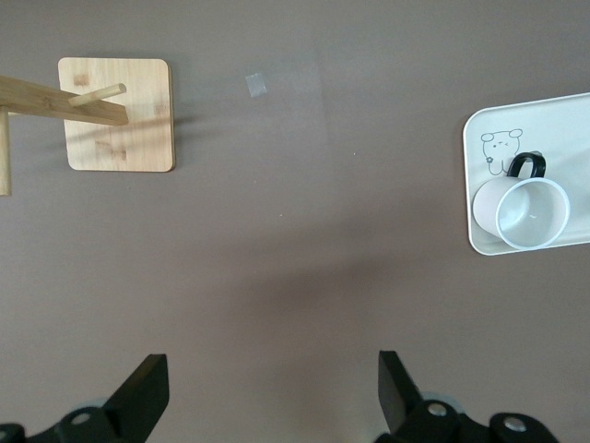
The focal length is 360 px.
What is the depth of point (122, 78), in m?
0.509
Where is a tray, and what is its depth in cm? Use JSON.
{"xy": [551, 126], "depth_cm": 51.3}
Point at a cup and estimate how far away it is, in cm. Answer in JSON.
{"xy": [525, 211], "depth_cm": 54.0}
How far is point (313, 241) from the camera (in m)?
0.556
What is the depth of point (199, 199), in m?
0.549
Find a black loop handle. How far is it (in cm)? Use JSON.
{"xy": [539, 165], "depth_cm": 45.5}
